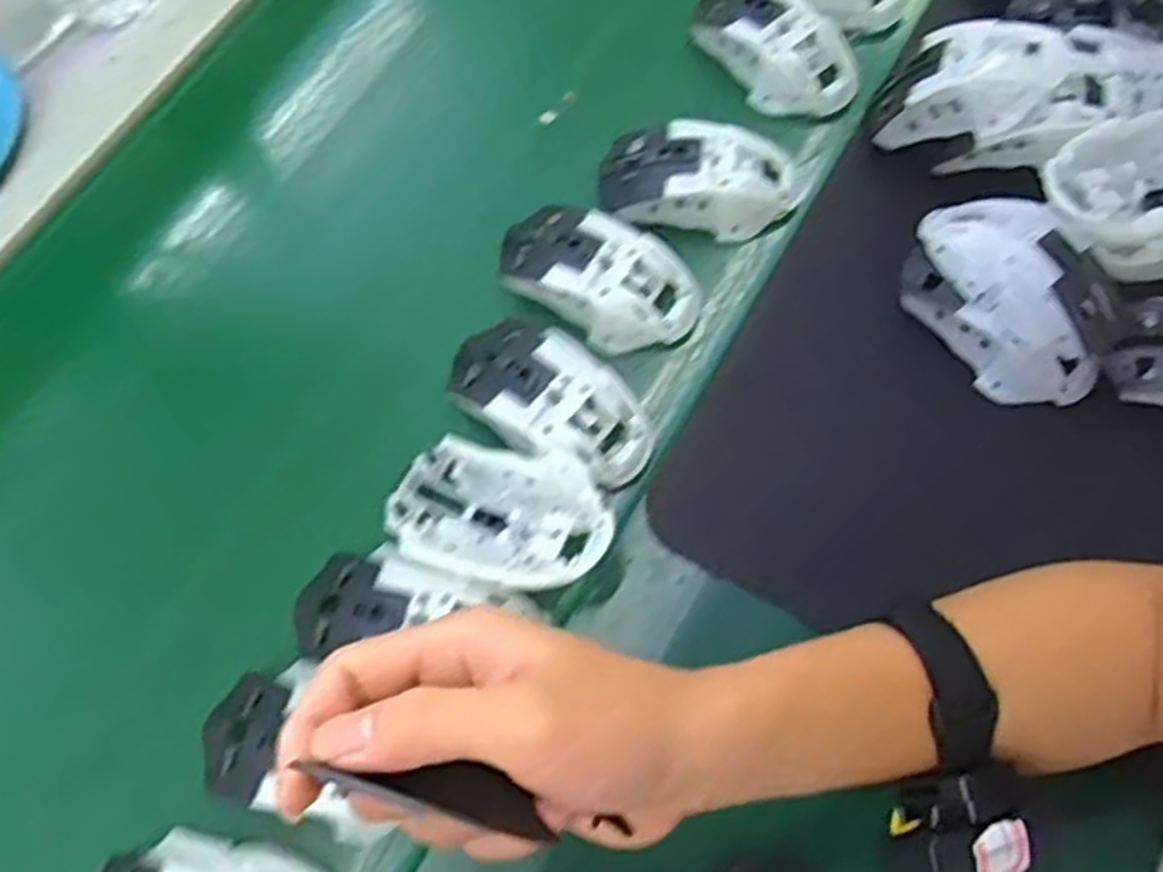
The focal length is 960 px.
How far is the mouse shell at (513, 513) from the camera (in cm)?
47.8
